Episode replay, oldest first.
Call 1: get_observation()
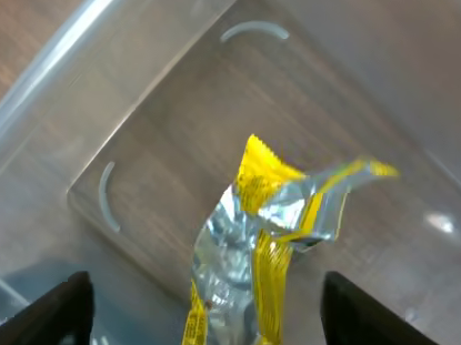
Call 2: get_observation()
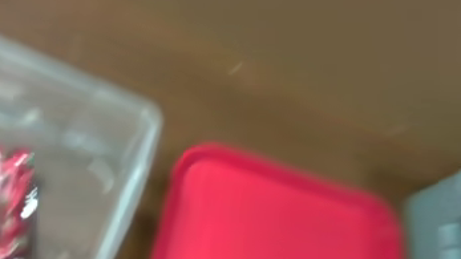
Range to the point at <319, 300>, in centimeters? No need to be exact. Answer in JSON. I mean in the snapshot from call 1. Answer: {"result_cm": 22}
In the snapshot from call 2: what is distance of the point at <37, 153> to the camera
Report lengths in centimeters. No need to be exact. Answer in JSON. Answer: {"result_cm": 44}
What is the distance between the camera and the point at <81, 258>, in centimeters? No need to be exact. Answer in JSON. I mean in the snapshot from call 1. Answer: {"result_cm": 20}
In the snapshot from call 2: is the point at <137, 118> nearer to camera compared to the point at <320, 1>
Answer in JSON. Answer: {"result": true}
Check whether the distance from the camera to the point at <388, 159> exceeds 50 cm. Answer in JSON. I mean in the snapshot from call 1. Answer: {"result": false}
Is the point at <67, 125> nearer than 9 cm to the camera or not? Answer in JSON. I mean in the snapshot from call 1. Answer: {"result": false}
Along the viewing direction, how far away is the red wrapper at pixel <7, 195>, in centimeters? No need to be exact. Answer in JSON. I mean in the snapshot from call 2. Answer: {"result_cm": 38}
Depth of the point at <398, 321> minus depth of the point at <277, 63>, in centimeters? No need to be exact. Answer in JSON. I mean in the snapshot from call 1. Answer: {"result_cm": -14}
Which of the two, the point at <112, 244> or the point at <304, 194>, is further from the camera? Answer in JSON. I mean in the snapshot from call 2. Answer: {"result": "point at <304, 194>"}
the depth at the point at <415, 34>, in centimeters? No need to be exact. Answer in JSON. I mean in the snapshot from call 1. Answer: {"result_cm": 22}
